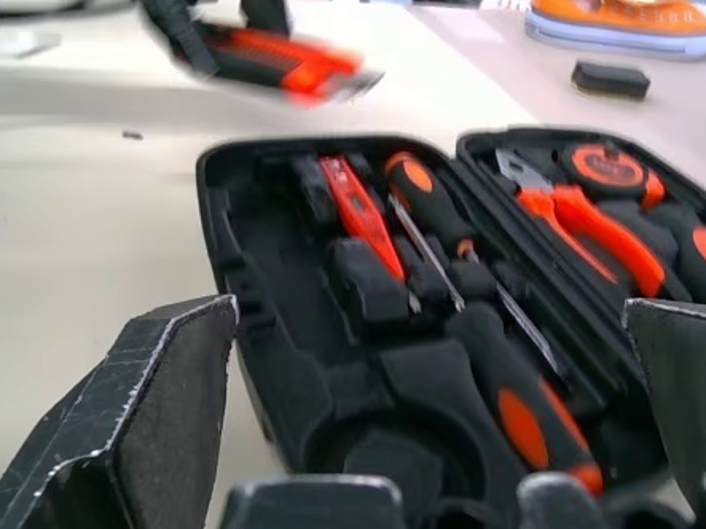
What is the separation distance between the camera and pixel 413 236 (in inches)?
11.98

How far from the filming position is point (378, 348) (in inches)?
9.98

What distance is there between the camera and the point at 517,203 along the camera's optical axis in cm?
32.3

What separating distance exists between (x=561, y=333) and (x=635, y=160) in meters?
0.188

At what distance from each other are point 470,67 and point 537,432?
1.512 ft

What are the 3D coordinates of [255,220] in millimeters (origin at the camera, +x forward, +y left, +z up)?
(313, 47, 21)

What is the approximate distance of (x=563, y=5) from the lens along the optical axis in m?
0.672

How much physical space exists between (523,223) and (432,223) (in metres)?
0.045

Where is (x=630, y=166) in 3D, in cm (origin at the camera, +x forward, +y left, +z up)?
(38.2, -17.2, 6.1)

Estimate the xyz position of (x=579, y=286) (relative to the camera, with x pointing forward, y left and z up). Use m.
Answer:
(0.273, -0.100, -0.009)

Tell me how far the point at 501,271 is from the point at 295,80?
14.0 centimetres

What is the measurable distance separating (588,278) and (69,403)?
252mm

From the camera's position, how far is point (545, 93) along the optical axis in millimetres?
570

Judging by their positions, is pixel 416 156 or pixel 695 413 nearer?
pixel 695 413

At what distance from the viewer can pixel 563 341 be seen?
10.09 inches

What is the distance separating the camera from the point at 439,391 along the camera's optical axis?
223mm

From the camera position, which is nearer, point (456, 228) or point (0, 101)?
point (456, 228)

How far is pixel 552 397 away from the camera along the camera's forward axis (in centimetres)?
22.5

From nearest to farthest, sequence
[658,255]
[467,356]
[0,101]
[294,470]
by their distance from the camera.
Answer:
[294,470], [467,356], [658,255], [0,101]

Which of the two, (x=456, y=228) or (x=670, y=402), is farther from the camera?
(x=456, y=228)

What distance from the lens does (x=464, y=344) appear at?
0.245 meters

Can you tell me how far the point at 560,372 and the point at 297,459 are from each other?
0.115m

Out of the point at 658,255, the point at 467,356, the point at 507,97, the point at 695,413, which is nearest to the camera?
the point at 695,413
